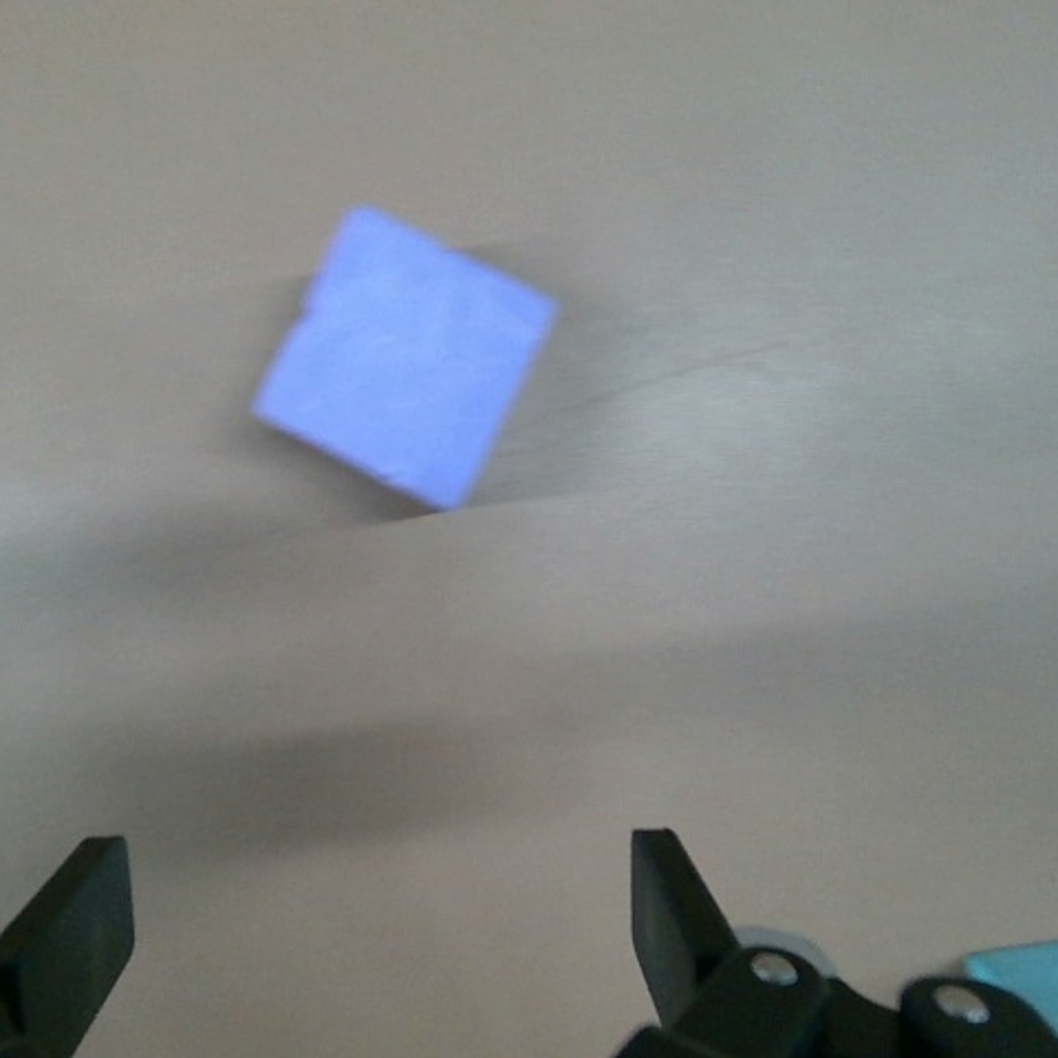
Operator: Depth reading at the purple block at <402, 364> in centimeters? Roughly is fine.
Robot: approximately 22 cm
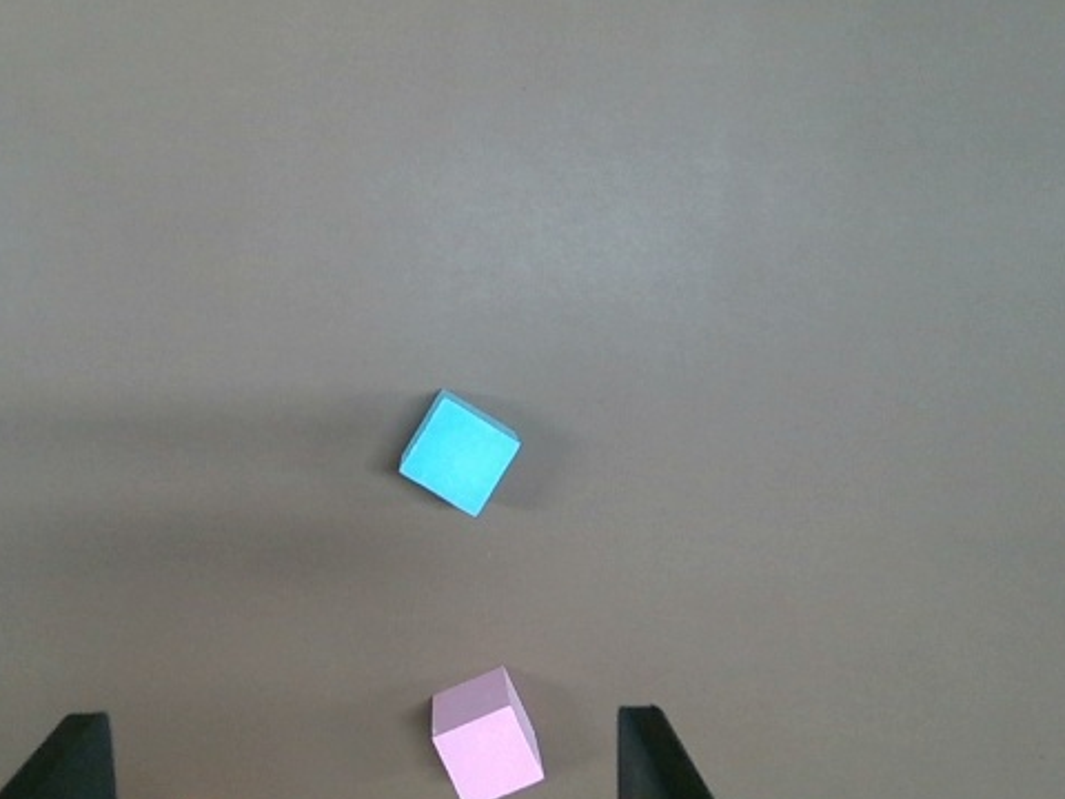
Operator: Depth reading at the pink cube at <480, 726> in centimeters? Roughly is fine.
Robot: approximately 59 cm
